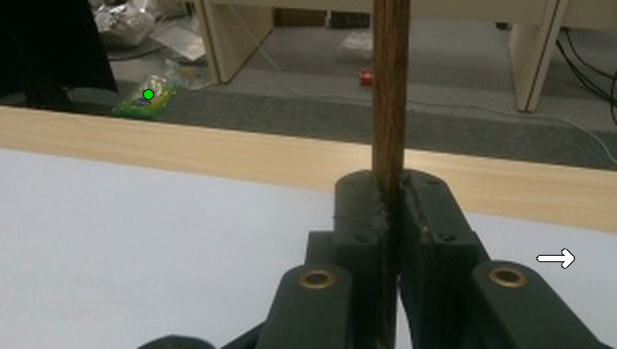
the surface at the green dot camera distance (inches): 69.9
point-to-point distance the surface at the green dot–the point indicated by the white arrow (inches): 67.8
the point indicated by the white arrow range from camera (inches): 11.5
